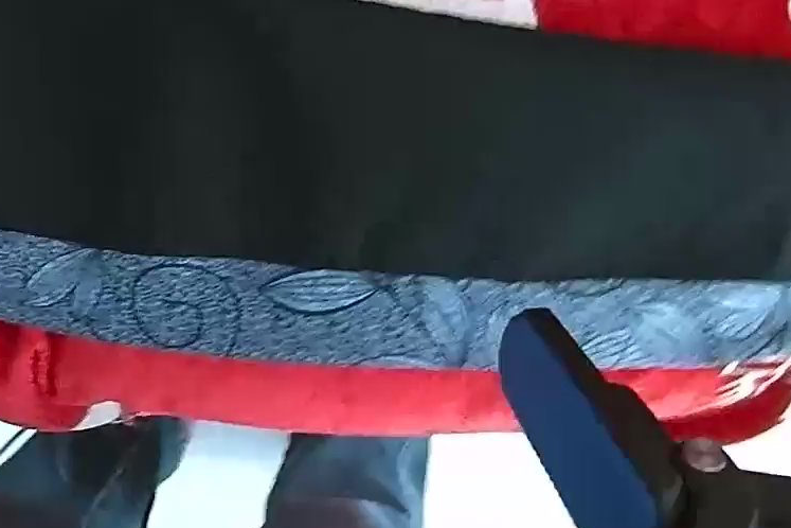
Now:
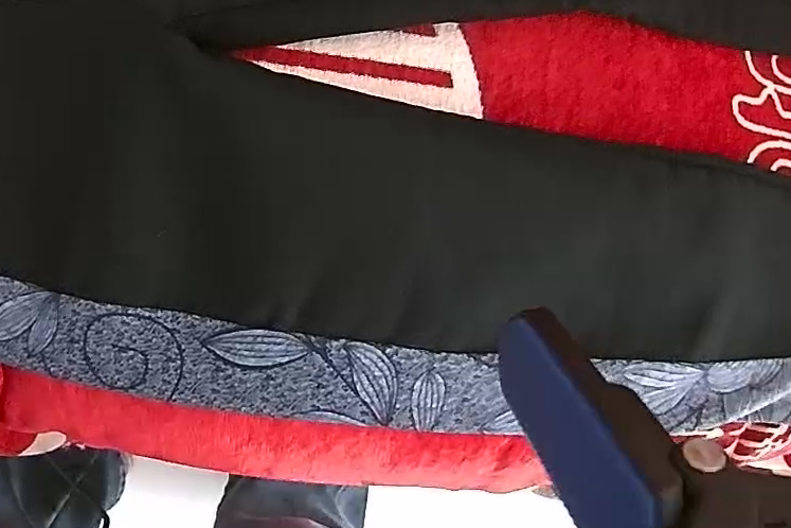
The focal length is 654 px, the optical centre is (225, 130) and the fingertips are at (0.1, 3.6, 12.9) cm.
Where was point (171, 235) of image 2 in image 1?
[218, 176]
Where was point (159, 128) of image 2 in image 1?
[198, 63]
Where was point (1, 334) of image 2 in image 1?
[43, 299]
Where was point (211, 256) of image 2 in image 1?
[263, 193]
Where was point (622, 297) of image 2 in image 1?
[693, 218]
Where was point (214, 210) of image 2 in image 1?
[263, 144]
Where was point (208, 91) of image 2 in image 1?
[249, 21]
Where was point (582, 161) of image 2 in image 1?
[643, 74]
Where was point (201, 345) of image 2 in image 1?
[258, 292]
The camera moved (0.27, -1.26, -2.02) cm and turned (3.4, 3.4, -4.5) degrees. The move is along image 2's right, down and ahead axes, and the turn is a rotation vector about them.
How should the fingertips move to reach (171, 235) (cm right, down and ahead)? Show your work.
In image 1: (218, 176)
Lens distortion: small
With the camera's turn undone = (218, 176) rotated by (-3.4, -3.4, 4.5) degrees = (174, 213)
Shift in y = 213 - 235 = -22 px
Pixels from centre = 213 - 130 = 83 px
Depth = (focal length * move down - pixels from centre * move ahead) / shift = (654 * (-1.26) - 83 * (-2.02)) / (-22) = (-824.04 - (-167.66)) / (-22) = -656.38 / (-22) = 29.8 cm
Right of the camera = (x - centre x) * depth / focal length = (171 - 225) * 29.8 / 654 = -2.5 cm
Down from the camera = (y - centre y) * depth / focal length = (235 - 130) * 29.8 / 654 = 4.8 cm
Offset = (right, down, depth) - fingertips = (-2.5, 4.8, 29.8) - (0.1, 3.6, 12.9) = (-2.6, 1.2, 16.9) cm
Is that point where the fingertips would close? no
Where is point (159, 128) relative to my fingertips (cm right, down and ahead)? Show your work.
In image 1: (198, 63)
Lens distortion: small
With the camera's turn undone = (198, 63) rotated by (-3.4, -3.4, 4.5) degrees = (163, 98)
Shift in y = 98 - 128 = -30 px
Pixels from centre = 98 - 130 = -32 px
Depth = (focal length * move down - pixels from centre * move ahead) / shift = (654 * (-1.26) - (-32) * (-2.02)) / (-30) = (-824.04 - 64.64) / (-30) = -888.68 / (-30) = 29.6 cm
Right of the camera = (x - centre x) * depth / focal length = (159 - 225) * 29.6 / 654 = -3.0 cm
Down from the camera = (y - centre y) * depth / focal length = (128 - 130) * 29.6 / 654 = -0.1 cm
Offset = (right, down, depth) - fingertips = (-3.0, -0.1, 29.6) - (0.1, 3.6, 12.9) = (-3.1, -3.7, 16.7) cm
Is that point where the fingertips would close? no
